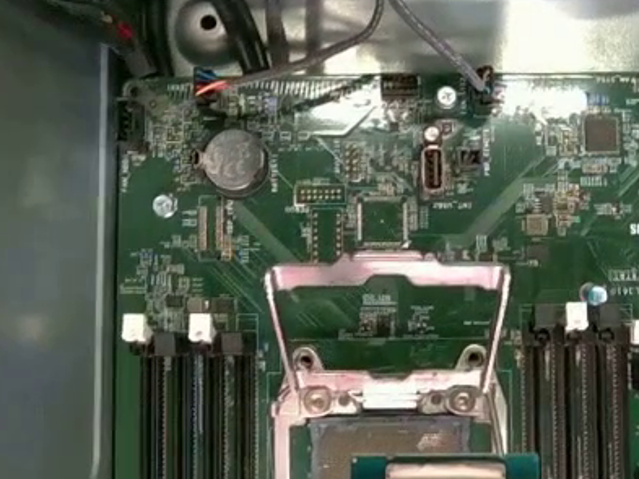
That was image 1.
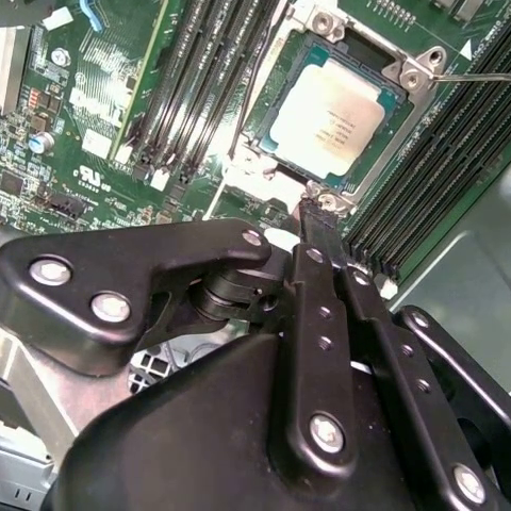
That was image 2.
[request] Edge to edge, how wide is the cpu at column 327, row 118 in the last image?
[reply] 43 millimeters
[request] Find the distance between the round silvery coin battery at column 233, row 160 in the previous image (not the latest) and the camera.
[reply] 209 millimeters
